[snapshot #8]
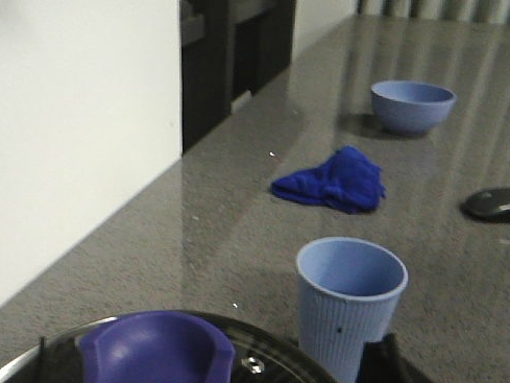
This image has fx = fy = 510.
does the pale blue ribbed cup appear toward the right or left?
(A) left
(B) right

B

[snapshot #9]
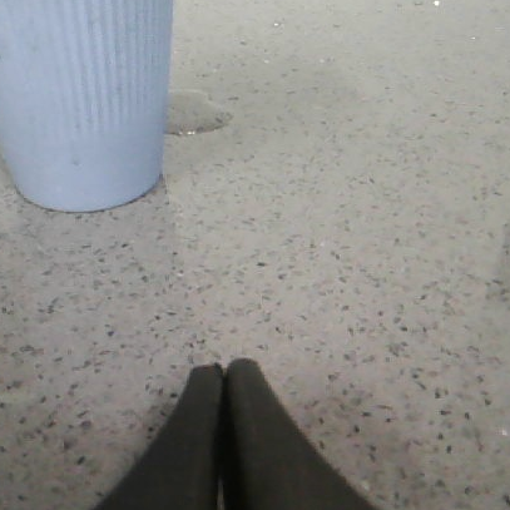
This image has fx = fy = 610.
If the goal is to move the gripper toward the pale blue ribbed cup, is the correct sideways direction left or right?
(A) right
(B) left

B

